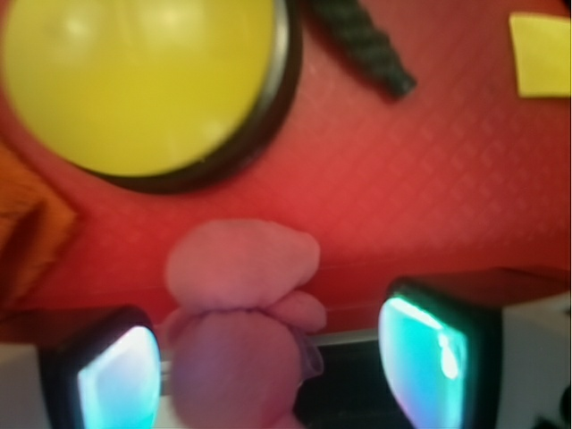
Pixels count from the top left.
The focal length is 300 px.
The z-distance from the camera to point (163, 44) is 6.5 centimetres.
The distance separating point (395, 160) and point (377, 145) is roughly 0.9 centimetres.
The camera is separated from point (460, 228) by 11.2 centimetres.
From the lens, point (377, 145) is about 10.4 centimetres away.
